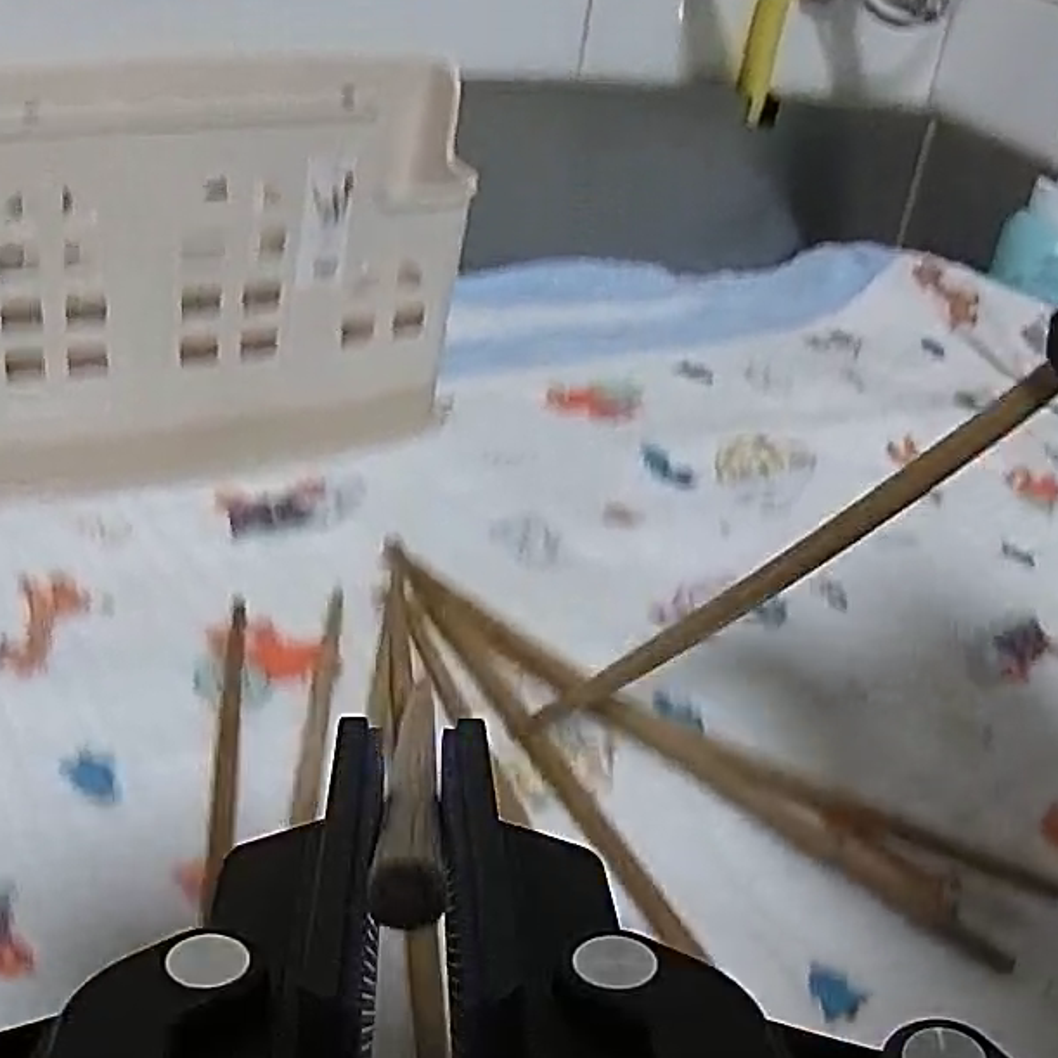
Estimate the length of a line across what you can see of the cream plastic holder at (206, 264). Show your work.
Actual size ~ 15.3 cm
Edge pixels: (197, 62), (227, 467)
Size in the image = sqrt((227 - 197)**2 + (467 - 62)**2) = 406 px
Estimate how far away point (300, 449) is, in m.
0.41
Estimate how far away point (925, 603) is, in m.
0.38
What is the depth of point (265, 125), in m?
0.33
